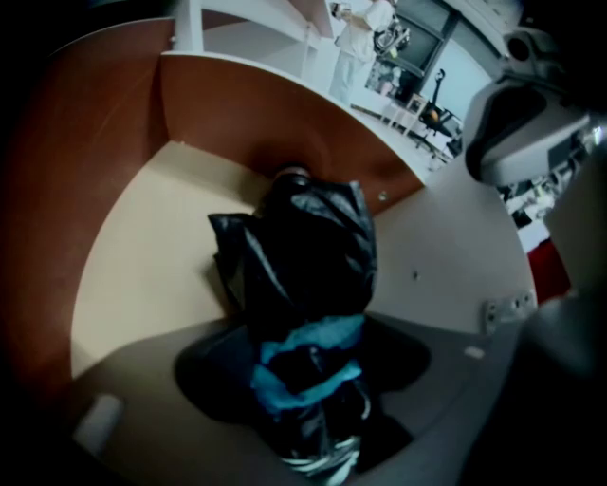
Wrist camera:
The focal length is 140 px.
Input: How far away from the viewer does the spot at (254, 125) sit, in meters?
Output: About 0.097 meters from the camera.
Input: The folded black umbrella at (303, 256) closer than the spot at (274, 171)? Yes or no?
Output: Yes.
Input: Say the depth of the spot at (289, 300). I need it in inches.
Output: 2.8 inches from the camera.
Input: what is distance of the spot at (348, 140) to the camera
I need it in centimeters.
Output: Close to 9.8 centimeters.
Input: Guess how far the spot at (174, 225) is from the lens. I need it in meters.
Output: Approximately 0.092 meters.
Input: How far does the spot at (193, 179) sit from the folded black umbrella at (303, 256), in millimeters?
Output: 126 millimeters
